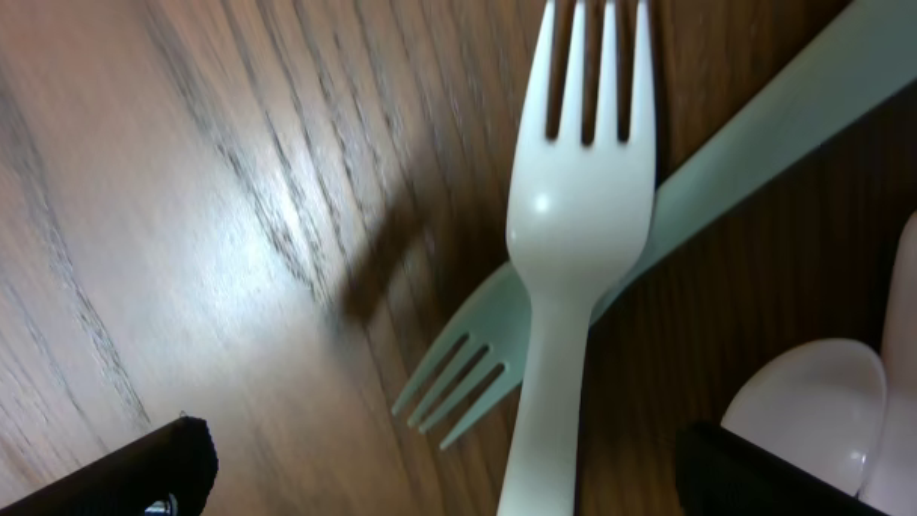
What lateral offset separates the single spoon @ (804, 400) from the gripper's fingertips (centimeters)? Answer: right: 8.4
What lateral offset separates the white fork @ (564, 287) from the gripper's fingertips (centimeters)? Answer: right: 2.7
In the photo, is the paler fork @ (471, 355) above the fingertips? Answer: yes
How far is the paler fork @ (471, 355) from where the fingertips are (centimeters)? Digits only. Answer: 2.7
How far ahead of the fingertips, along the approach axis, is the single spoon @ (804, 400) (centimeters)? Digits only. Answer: 1.5
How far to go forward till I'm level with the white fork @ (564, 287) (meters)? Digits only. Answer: 0.017
